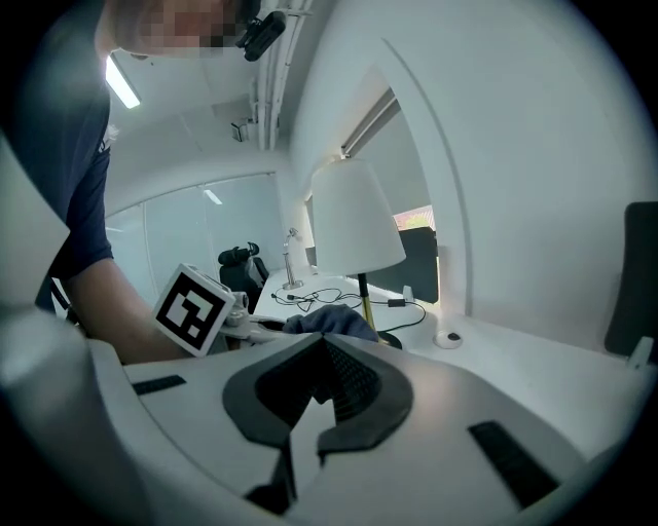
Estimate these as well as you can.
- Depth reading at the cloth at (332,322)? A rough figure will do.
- ~18 cm.
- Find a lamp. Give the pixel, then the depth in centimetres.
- (355,221), 21 cm
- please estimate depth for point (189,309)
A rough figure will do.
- ~10 cm.
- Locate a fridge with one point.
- I don't see the fridge anywhere in the frame.
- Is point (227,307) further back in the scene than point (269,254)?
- No.
